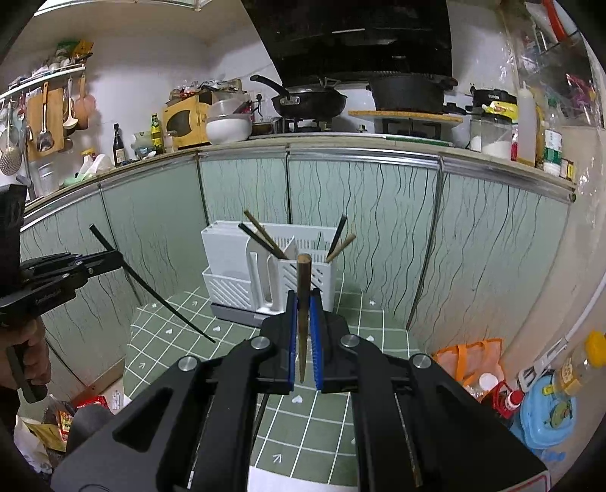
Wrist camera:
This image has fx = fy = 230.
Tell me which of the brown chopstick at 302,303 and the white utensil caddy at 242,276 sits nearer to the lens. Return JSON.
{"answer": "brown chopstick"}
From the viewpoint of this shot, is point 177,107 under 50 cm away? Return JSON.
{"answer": false}
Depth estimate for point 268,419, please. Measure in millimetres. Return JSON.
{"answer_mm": 259}
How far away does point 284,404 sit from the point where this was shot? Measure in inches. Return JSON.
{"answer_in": 11.1}
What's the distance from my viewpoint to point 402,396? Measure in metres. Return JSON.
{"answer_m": 0.061}
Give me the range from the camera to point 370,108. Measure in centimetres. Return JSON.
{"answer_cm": 98.6}
